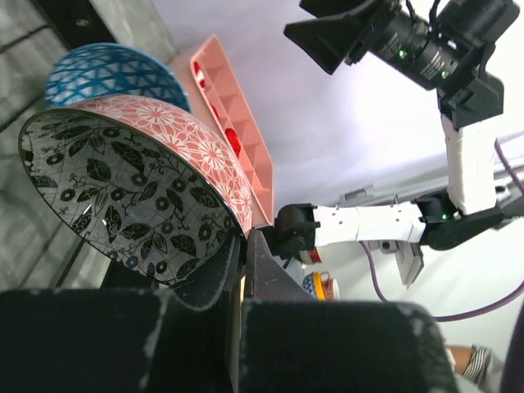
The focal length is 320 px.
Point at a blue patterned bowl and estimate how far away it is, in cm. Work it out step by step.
Location: (95, 70)
Edges: (51, 74), (176, 79)
Apparent span = √((176 − 51)² + (79 − 74)²) = 125 px
Actual span ≈ 9.7 cm
Depth = focal length × actual span / apparent span = 320 × 9.7 / 125 = 24.8 cm
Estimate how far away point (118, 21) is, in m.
0.438
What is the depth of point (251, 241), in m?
0.123
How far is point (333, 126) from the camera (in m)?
0.787
